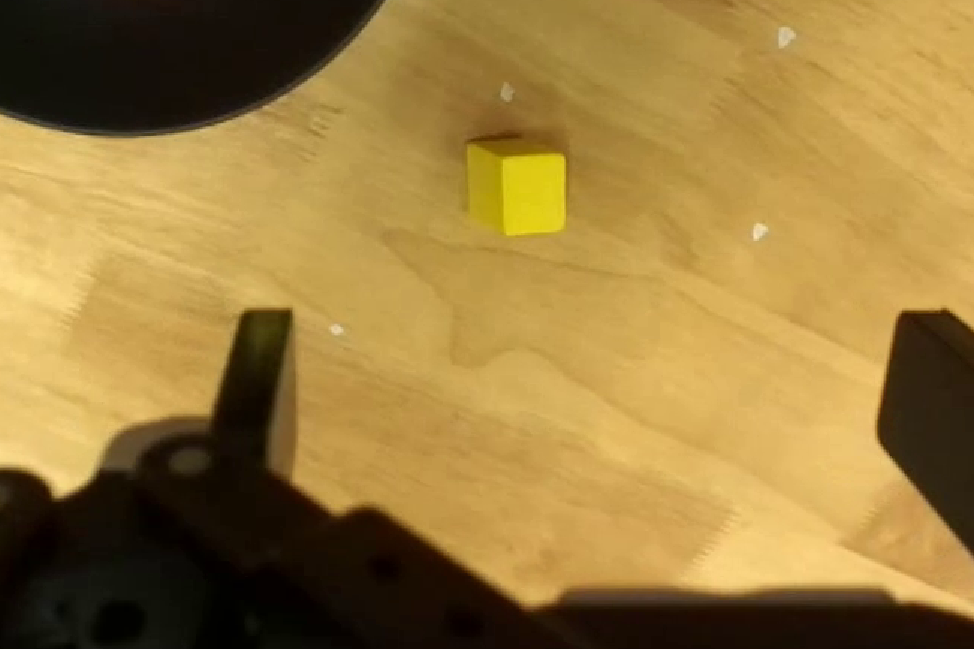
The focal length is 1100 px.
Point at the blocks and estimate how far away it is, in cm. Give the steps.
Pixel: (515, 192)
Endpoints: (515, 136), (515, 237)
Apparent size = 237 - 136 = 101 px
True size: about 3.3 cm
Distance = focal length * true size / apparent size = 1100 * 3.3 / 101 = 35.9 cm
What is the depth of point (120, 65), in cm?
31.6
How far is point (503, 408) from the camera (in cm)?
41.9
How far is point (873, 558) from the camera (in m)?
0.455
